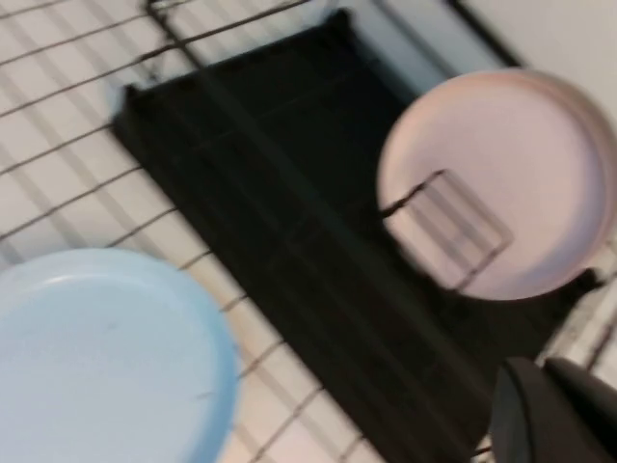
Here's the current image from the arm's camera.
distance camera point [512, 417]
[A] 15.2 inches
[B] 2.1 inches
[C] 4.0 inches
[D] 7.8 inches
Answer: C
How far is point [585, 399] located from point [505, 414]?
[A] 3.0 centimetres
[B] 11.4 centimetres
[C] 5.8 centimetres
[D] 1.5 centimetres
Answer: D
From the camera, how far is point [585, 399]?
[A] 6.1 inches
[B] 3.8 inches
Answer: B
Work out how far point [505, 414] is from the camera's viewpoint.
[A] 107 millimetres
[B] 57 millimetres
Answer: A
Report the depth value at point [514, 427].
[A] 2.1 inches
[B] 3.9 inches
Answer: B
